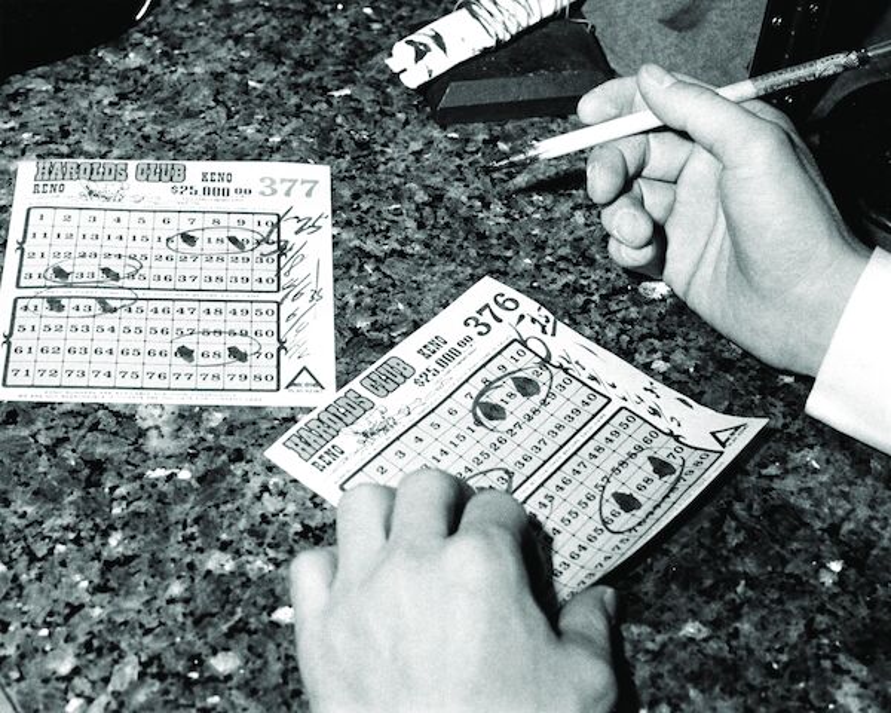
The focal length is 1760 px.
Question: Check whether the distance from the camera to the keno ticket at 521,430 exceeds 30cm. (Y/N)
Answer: Y

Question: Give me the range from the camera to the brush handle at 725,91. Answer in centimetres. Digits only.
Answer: 76

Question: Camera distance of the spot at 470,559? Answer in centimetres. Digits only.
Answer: 62

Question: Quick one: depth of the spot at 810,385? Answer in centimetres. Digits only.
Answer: 74

